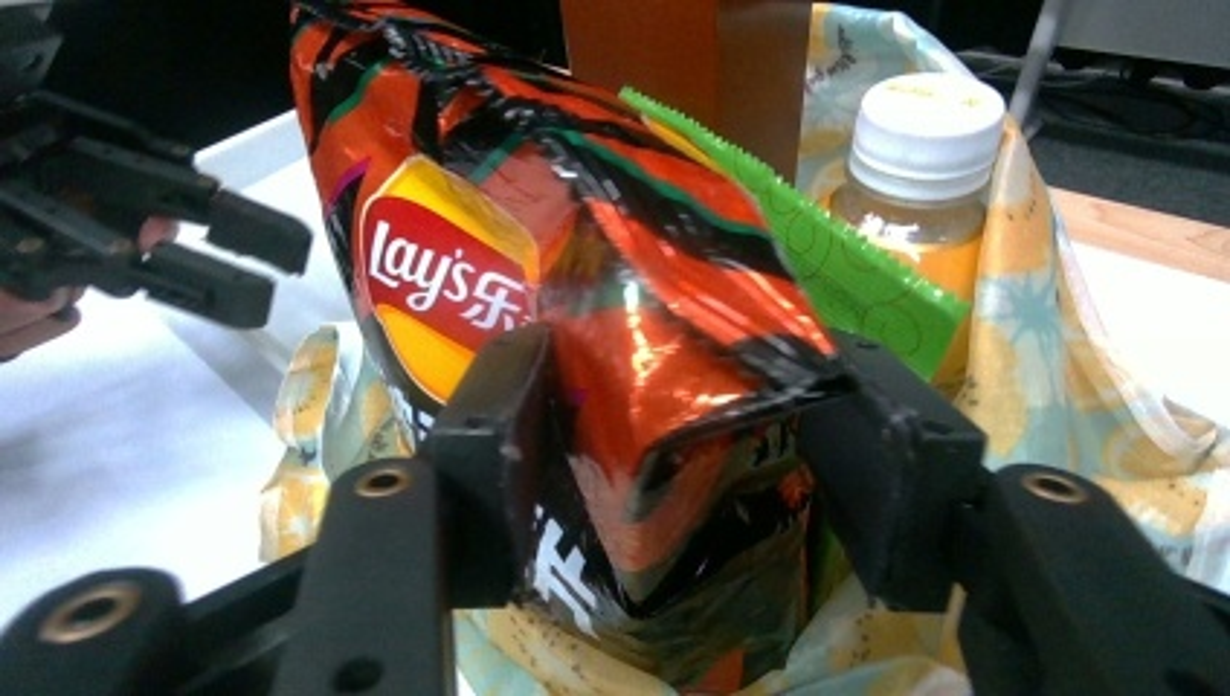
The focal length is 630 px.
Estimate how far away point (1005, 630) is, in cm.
6.6
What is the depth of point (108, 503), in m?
0.30
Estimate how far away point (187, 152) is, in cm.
26.5
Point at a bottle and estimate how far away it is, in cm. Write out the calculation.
Position in the image: (929, 123)
Endpoints: (848, 167), (985, 191)
Span in pixels = √((985 - 848)² + (191 - 167)²) = 139 px
Physical span ≈ 3.0 cm
Depth = focal length × physical span / span in pixels = 630 × 3.0 / 139 = 13.6 cm
